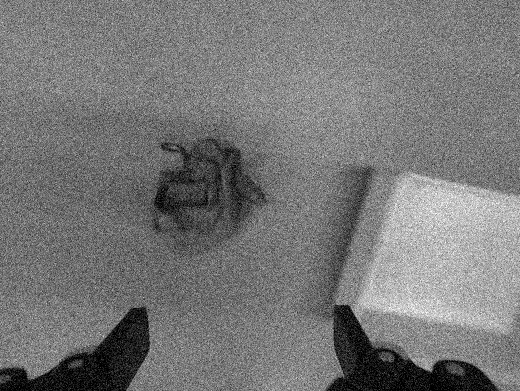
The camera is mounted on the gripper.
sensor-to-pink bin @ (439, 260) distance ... 46 centimeters
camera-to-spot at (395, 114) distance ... 41 centimeters
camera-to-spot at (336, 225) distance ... 45 centimeters
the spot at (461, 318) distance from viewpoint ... 49 centimeters
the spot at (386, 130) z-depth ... 42 centimeters
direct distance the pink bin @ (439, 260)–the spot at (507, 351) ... 17 centimeters
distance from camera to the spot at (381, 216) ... 37 centimeters
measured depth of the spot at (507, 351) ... 47 centimeters
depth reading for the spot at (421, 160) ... 43 centimeters
